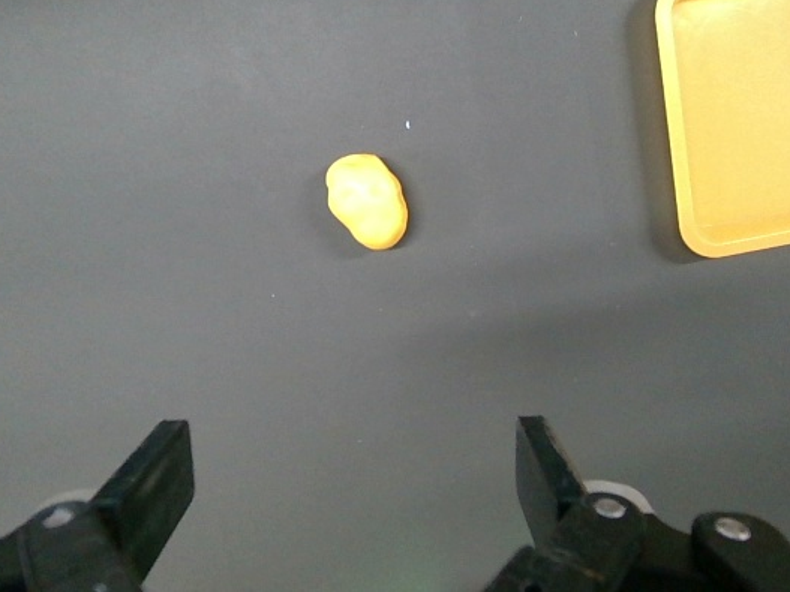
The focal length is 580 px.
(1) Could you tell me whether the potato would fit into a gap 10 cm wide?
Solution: Yep.
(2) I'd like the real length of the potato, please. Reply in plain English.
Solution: Based on the photo, the length of the potato is estimated at 9.5 cm.
